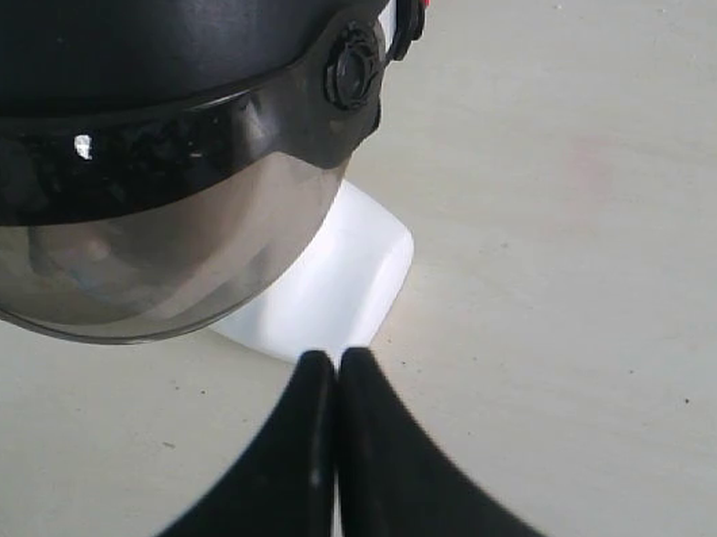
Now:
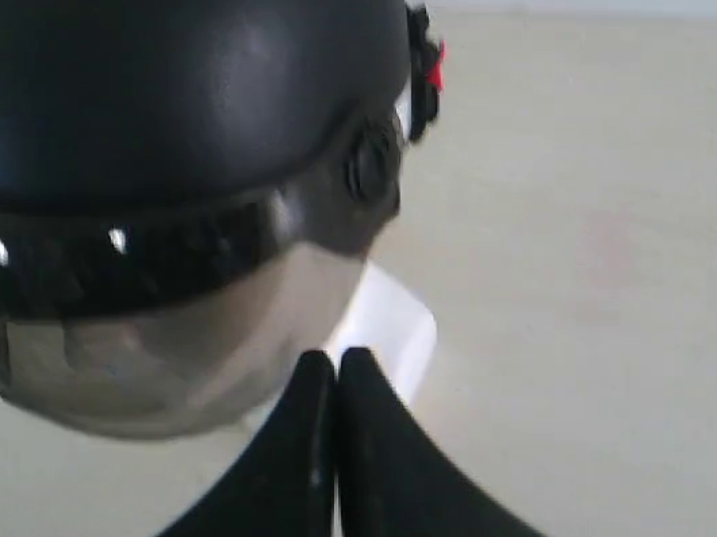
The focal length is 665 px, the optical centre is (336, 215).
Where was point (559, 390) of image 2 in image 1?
[531, 307]
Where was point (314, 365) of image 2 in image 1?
on the gripper
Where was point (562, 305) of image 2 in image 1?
[538, 225]
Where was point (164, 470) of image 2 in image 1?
[141, 379]
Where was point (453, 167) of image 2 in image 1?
[437, 87]
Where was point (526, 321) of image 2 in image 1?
[503, 241]
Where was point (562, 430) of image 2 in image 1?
[531, 345]
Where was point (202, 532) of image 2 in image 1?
on the gripper
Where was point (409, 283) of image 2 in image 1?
[388, 202]
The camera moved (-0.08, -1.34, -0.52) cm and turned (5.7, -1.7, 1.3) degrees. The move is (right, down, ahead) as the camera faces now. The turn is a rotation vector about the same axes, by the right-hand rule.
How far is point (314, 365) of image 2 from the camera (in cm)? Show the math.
Match in image 1: it moves with the camera, so can't triangulate
Estimated depth ≈ 10.8 cm
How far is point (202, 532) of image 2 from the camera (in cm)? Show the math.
Match in image 1: it moves with the camera, so can't triangulate
Estimated depth ≈ 6.5 cm
